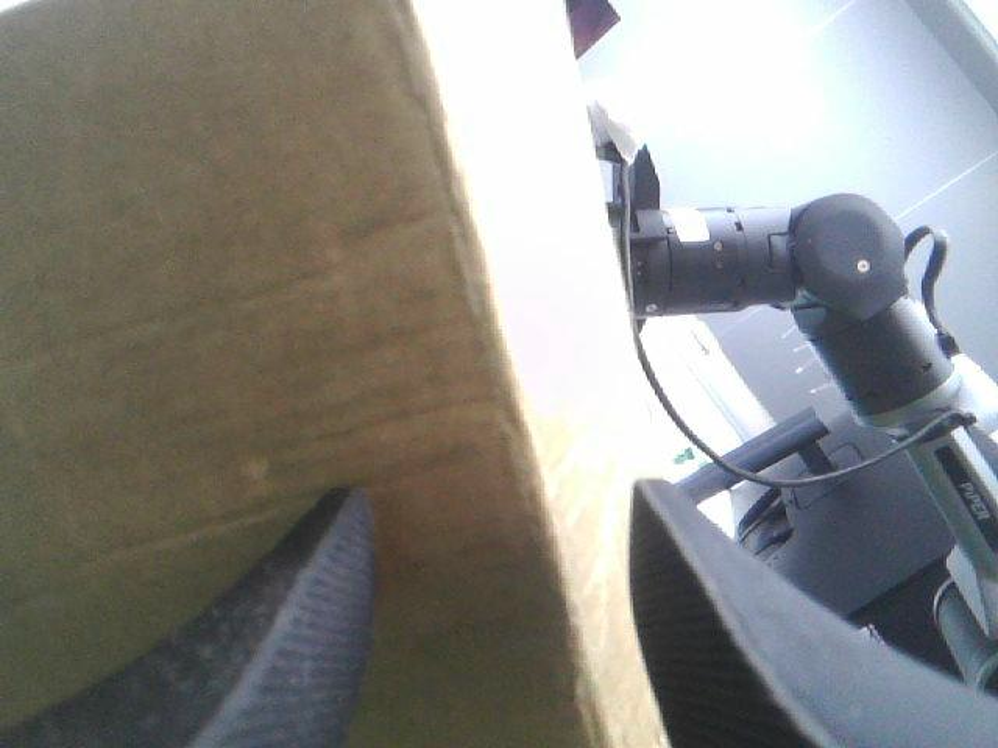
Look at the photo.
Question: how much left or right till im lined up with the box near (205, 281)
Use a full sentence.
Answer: The lateral offset of the box near (205, 281) from the gripper fingertips is 43 mm to the left.

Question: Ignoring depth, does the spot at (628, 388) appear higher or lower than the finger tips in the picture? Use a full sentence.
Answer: In the picture, the spot at (628, 388) appears higher than the finger tips.

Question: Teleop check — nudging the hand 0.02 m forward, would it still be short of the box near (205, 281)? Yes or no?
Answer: No

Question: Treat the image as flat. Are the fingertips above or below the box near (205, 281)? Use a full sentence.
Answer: The fingertips appear below the box near (205, 281) in the image.

